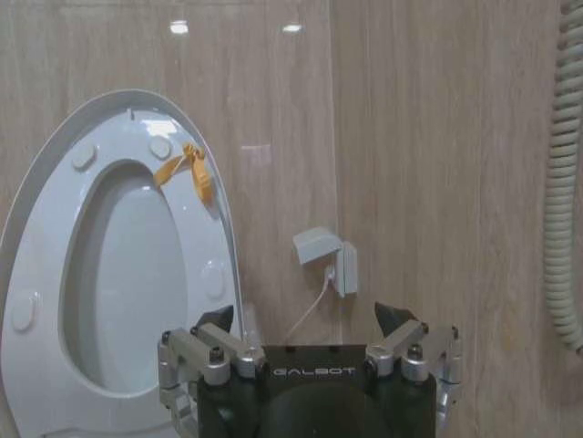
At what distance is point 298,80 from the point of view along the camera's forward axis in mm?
775

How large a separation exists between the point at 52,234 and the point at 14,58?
17.77 inches

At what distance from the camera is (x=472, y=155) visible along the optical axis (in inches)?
13.05

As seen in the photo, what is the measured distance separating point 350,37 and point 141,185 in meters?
0.496

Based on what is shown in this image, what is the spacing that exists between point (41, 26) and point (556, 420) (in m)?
1.042

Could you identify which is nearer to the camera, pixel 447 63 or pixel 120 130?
pixel 447 63

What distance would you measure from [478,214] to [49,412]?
61.6 cm

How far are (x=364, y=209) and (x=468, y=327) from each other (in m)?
0.324

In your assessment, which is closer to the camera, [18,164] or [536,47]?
[536,47]

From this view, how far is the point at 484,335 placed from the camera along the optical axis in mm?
334

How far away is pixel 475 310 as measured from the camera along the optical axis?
0.345m

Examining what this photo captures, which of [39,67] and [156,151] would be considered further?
[39,67]

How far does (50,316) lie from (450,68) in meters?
0.619

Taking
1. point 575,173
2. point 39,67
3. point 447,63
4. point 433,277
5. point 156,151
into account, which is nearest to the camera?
point 575,173

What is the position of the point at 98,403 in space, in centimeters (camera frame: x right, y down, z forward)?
(-29.0, 20.3, 42.4)

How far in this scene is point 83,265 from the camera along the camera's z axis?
0.479 metres

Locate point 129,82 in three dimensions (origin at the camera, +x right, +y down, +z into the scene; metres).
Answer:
(-0.411, -0.257, 0.718)

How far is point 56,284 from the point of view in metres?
0.445

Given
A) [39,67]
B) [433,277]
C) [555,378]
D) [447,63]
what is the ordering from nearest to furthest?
[555,378], [447,63], [433,277], [39,67]

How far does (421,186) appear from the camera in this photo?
437 mm

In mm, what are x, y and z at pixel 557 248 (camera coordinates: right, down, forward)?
(222, 18, 243)

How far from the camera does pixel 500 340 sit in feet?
1.021

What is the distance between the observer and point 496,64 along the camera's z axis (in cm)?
28.9
